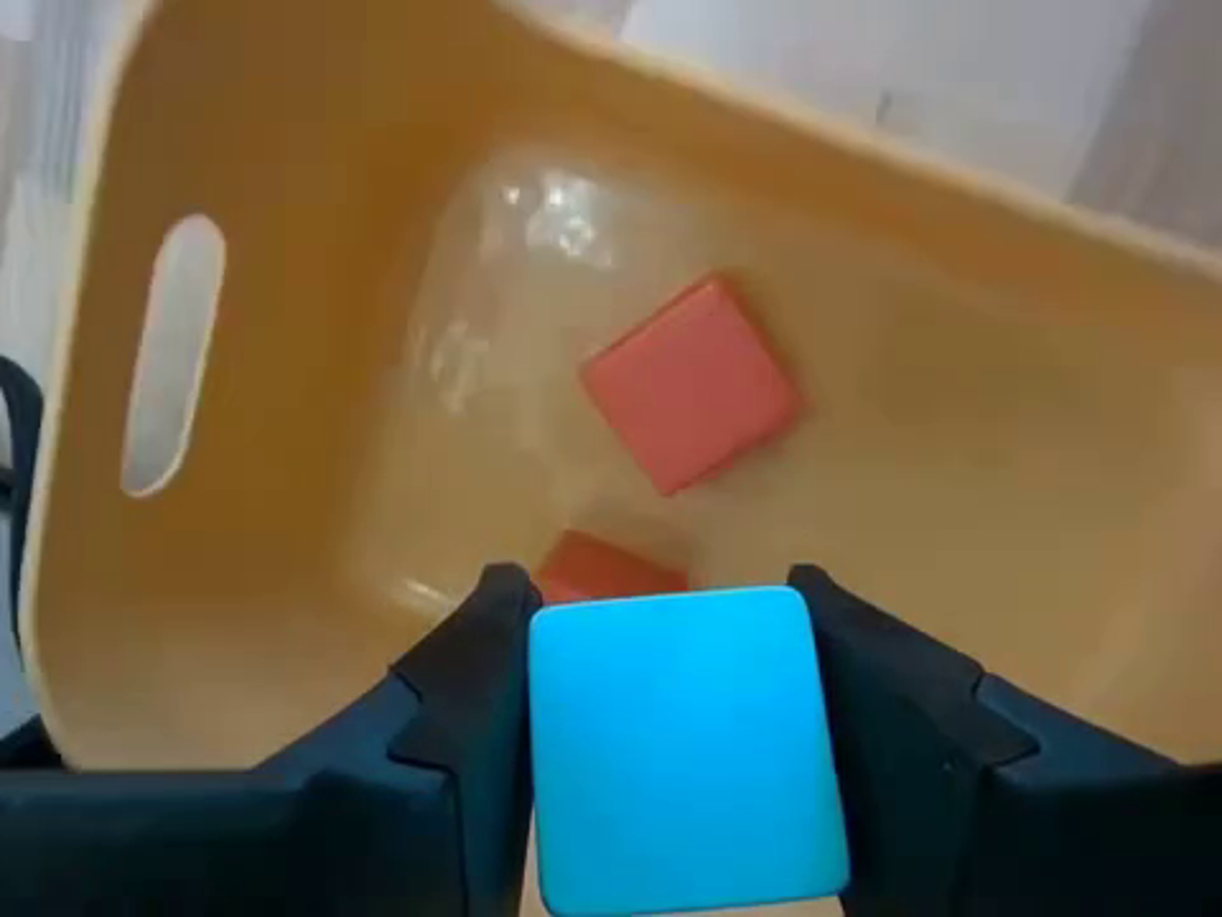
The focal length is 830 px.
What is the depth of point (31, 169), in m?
0.205
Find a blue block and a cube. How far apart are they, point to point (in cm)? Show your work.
Blue block: at (681, 734), depth ≈ 7.7 cm
Cube: at (691, 390), depth ≈ 16.9 cm
Difference across the image ≈ 4.3 cm
Depth difference = 16.9 - 7.7 = 9.2 cm
Distance = sqrt(difference across the image^2 + depth difference^2) = sqrt(4.3^2 + 9.2^2) = 10.2 cm
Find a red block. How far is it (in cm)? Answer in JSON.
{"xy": [589, 571], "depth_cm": 18.0}
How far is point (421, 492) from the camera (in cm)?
20.3
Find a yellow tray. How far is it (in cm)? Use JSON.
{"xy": [1075, 462], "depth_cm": 17.2}
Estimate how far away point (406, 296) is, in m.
0.189
